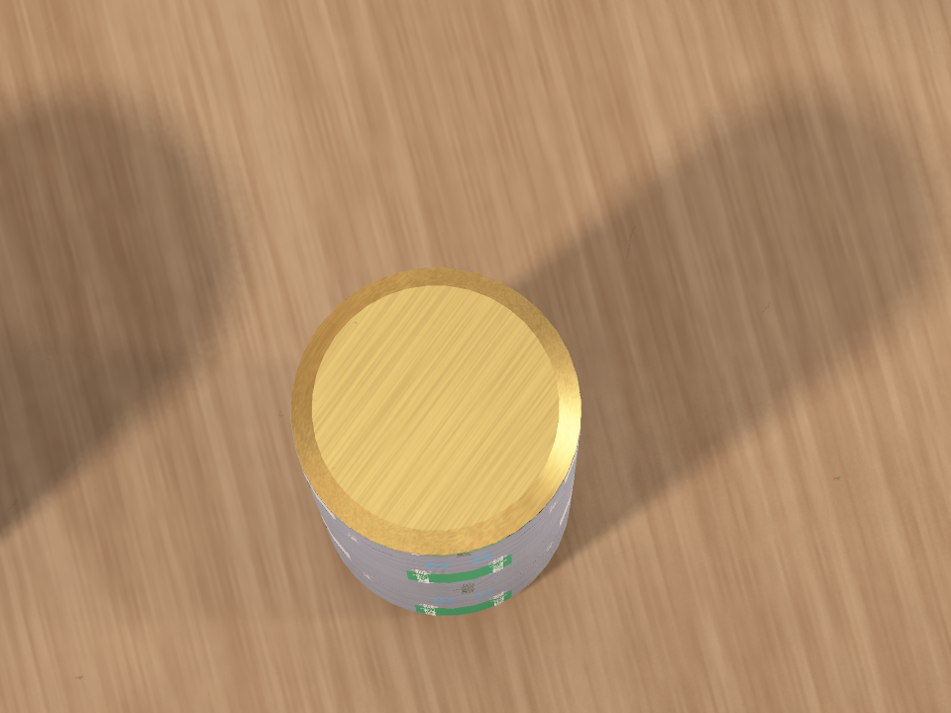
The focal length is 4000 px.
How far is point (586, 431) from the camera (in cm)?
85.9
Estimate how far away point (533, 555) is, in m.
0.794
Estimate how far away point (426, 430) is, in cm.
72.4
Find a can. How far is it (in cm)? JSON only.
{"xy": [439, 438], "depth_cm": 72.4}
